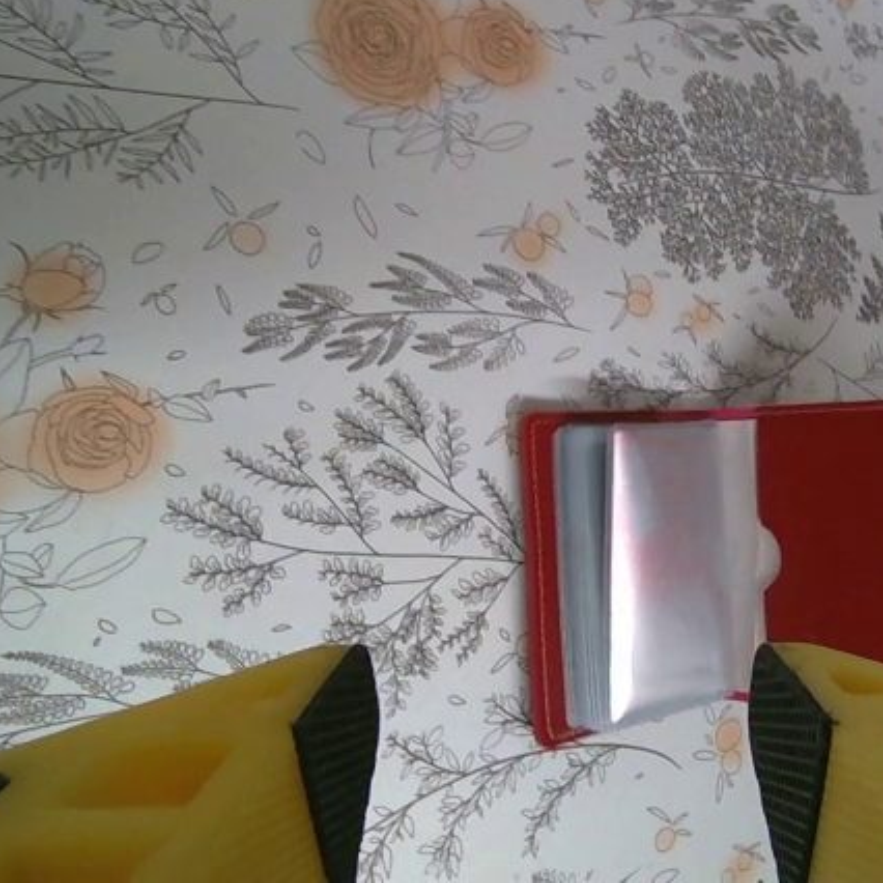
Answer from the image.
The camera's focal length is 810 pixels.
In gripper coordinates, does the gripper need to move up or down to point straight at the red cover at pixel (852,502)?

down

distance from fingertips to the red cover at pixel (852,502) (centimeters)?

20.9

